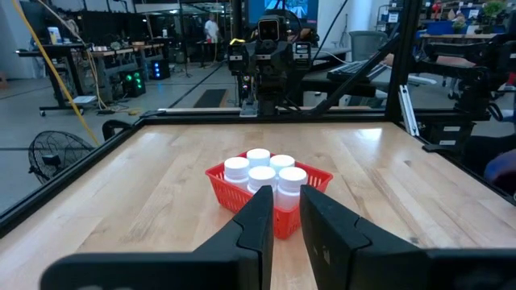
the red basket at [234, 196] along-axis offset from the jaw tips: 21.3 cm
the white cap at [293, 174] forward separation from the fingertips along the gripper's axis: 21.2 cm
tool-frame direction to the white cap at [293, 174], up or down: Down
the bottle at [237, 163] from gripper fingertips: 26.6 cm
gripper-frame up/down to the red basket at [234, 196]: Down: 12.8 cm
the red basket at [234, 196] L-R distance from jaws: Left: 4.6 cm
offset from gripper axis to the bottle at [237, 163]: Left: 4.4 cm and down: 9.3 cm
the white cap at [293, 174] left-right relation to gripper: Right
